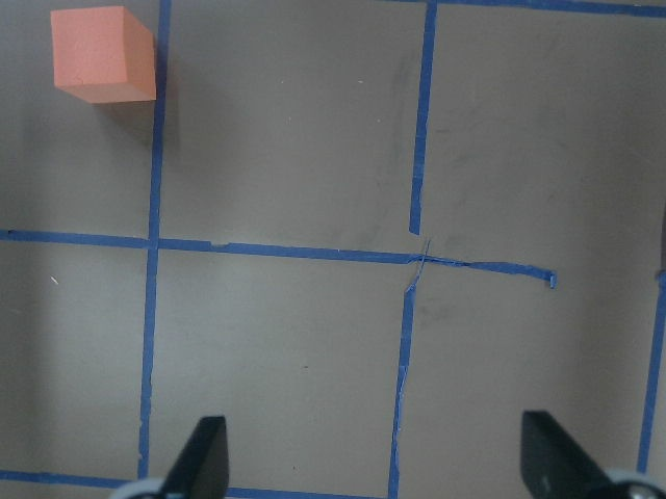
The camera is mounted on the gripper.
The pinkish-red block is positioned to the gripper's left.
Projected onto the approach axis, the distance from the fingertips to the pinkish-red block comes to 0.242 meters.
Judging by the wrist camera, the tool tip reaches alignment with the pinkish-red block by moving up.
